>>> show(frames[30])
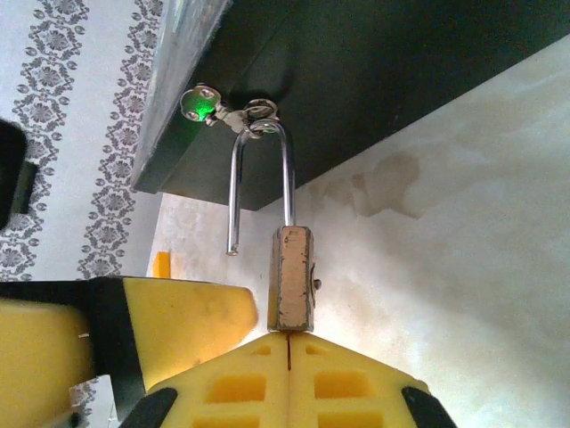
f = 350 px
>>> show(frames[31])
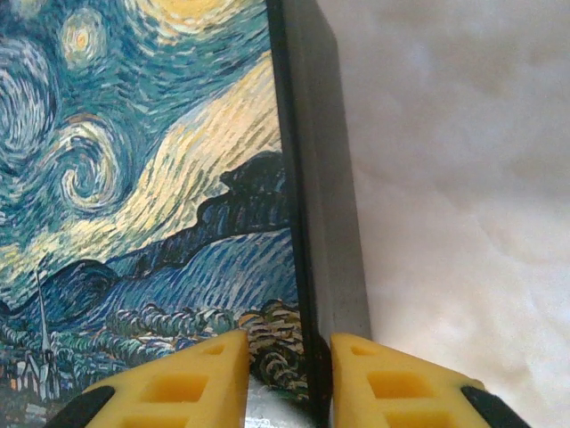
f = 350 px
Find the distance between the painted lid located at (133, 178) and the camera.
4.2in.

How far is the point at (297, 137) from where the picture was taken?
3.4in.

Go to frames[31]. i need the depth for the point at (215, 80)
3.7in.

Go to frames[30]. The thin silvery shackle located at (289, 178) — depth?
4.4in.

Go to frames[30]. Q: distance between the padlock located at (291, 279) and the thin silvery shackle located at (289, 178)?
1.4in.

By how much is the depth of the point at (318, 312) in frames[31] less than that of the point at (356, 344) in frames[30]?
2.4in.

